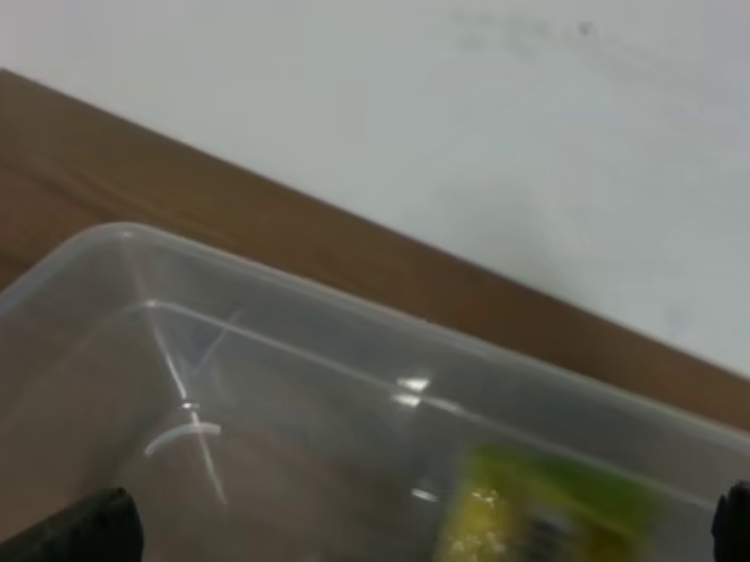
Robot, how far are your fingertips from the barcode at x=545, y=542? The barcode at x=545, y=542 is located 110 millimeters from the end effector's fingertips.
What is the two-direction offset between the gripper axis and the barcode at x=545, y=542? The in-plane displacement from the gripper axis to the barcode at x=545, y=542 amounts to 37 millimeters right and 79 millimeters down.
